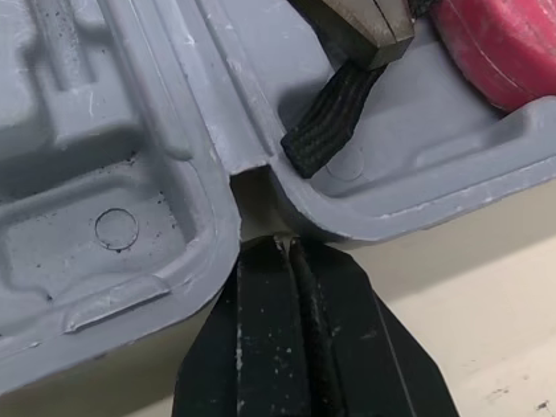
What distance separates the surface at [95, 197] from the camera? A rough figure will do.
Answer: ~9 cm.
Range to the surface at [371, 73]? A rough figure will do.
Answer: ~11 cm.
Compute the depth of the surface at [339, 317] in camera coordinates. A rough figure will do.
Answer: ~7 cm.
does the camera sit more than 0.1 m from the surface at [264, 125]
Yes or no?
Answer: No.
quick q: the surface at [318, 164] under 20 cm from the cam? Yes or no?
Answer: Yes.
